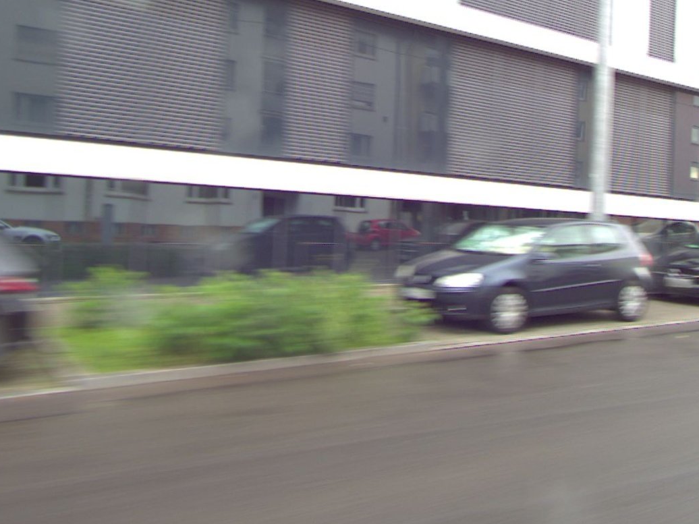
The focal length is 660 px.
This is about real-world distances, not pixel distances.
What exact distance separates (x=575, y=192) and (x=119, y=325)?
484 inches

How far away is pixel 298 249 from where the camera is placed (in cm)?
1256

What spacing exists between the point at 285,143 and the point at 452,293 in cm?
526

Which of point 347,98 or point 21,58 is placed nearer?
point 21,58

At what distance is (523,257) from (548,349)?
1.68 m

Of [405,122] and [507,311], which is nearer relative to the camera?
[507,311]

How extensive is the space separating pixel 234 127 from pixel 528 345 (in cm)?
656

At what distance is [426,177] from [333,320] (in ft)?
25.0

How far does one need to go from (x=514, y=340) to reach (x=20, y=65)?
8.22 metres

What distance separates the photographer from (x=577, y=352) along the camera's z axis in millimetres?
7732

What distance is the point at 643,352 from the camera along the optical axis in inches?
305

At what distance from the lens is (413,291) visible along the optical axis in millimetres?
9104

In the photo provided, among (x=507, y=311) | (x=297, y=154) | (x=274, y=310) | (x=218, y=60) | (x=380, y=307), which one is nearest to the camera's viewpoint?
(x=274, y=310)

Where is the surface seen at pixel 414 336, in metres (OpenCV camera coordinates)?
(0.76, 0.83, 7.93)

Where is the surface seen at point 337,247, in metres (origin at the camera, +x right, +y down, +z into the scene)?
(-0.26, -0.29, 13.42)

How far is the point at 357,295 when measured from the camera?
7684mm

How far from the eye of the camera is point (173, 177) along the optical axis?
11080 mm

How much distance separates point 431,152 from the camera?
47.3ft

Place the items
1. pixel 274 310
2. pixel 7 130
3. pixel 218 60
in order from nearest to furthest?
pixel 274 310 → pixel 7 130 → pixel 218 60

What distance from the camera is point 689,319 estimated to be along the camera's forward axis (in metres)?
10.2

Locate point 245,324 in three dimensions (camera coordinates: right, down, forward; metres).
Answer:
(-1.06, 0.60, 6.76)

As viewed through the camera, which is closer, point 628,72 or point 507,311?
point 507,311

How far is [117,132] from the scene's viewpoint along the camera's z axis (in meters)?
10.8
